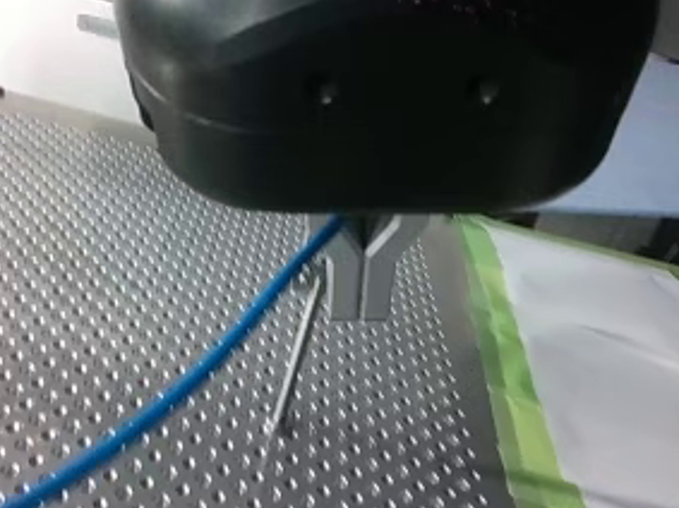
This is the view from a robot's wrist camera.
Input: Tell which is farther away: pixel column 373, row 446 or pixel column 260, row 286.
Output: pixel column 260, row 286
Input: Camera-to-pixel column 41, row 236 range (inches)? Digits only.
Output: 22.8
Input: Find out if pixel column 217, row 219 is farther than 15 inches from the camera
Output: yes
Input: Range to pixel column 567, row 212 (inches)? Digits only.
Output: 36.3
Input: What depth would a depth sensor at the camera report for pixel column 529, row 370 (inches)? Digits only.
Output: 23.9
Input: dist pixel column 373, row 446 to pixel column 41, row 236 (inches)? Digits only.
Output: 12.4
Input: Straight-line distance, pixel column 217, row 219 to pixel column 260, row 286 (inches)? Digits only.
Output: 4.6
